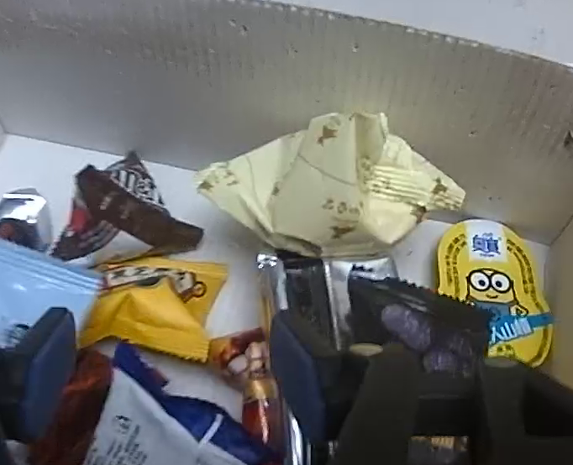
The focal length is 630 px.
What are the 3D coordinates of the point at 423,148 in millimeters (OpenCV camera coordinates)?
(53, -31, 234)

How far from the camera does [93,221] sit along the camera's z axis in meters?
0.238

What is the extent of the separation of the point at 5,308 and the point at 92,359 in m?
0.041

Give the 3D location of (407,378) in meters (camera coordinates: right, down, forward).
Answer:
(0.019, 0.022, 0.091)

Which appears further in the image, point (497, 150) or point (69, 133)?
point (69, 133)

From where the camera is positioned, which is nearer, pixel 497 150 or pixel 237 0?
pixel 237 0

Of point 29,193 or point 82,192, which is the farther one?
point 29,193

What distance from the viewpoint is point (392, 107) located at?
21.9 centimetres

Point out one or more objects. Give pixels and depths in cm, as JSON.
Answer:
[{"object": "snack box", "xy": [271, 41], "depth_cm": 20.6}, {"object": "white-and-blue packet", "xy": [163, 436], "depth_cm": 19.6}]

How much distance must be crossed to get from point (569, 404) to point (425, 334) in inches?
4.13

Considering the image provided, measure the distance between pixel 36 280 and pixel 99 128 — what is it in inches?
4.14

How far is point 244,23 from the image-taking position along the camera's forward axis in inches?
7.94

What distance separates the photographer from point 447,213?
26.8cm

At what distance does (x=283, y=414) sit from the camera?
0.651 feet

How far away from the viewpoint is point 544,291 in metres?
0.261

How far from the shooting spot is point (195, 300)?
0.815ft

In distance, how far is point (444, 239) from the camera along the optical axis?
0.259 m

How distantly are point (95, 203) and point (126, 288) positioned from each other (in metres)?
0.035
